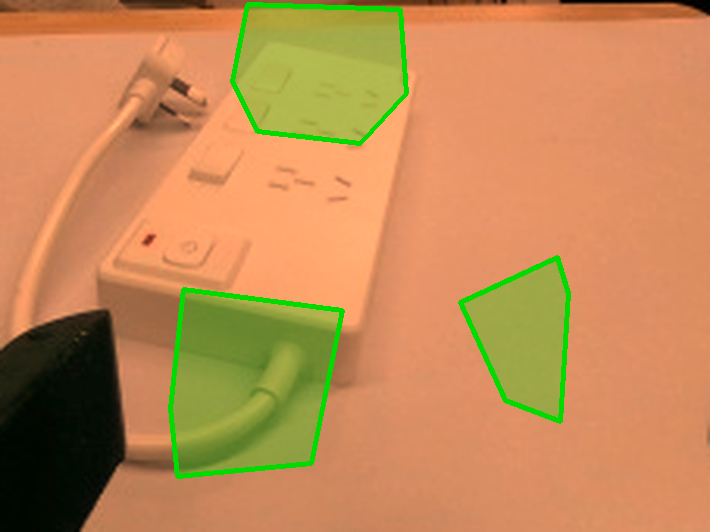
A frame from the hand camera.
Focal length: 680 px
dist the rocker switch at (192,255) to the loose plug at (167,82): 14 cm
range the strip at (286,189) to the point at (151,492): 13 cm
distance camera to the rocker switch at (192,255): 22 cm
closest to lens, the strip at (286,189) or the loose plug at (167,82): The strip
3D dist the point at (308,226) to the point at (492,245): 9 cm
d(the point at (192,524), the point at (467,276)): 15 cm
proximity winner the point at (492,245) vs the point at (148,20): The point at (492,245)
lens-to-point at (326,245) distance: 24 cm
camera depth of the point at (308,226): 25 cm
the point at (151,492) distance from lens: 18 cm
